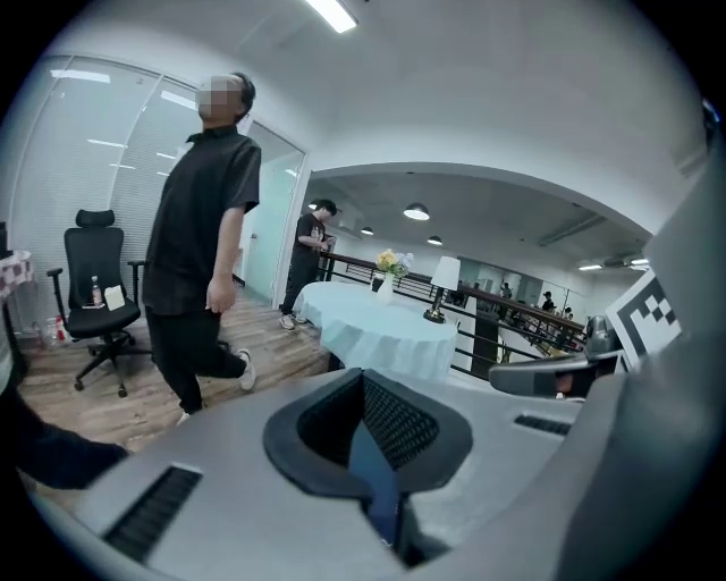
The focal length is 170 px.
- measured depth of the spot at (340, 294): 1.05 m
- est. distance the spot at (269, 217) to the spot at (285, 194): 0.46 m
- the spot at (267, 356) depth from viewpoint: 1.34 m
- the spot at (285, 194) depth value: 2.18 m
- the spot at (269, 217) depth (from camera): 2.37 m
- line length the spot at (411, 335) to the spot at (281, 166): 2.97 m
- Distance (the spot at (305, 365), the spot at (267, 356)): 0.36 m
